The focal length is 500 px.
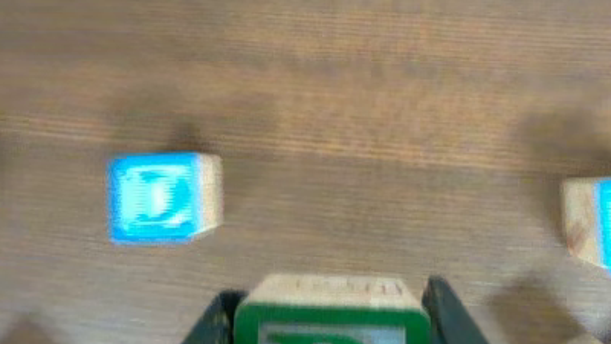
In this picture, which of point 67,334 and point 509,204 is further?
point 67,334

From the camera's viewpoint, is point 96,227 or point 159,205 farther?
point 96,227

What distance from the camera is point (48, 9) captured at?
21.8cm

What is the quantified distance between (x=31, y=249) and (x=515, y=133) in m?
0.209

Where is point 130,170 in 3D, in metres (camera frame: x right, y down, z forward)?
(-0.063, -0.001, 0.181)

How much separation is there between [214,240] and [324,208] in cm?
4.8

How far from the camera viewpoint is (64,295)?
0.218m

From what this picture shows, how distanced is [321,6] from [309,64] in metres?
0.025

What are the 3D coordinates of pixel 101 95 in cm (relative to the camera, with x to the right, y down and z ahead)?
(-8.8, -3.3, 21.5)

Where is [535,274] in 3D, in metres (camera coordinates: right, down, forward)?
(0.090, 0.040, 0.194)

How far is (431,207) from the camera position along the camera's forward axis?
0.199 m

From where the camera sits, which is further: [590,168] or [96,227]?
[96,227]

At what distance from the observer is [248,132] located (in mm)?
207

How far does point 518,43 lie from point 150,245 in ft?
0.567

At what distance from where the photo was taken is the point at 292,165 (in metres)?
0.205

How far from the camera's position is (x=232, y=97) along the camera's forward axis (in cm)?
20.8

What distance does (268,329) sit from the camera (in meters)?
0.076

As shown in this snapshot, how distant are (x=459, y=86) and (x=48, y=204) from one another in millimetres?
181

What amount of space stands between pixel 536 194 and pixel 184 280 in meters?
0.147

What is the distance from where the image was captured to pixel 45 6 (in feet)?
0.715

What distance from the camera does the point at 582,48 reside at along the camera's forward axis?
191 millimetres

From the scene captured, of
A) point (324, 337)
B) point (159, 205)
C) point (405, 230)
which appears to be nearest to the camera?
point (324, 337)

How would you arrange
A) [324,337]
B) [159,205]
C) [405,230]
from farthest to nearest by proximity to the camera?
[405,230] > [159,205] > [324,337]
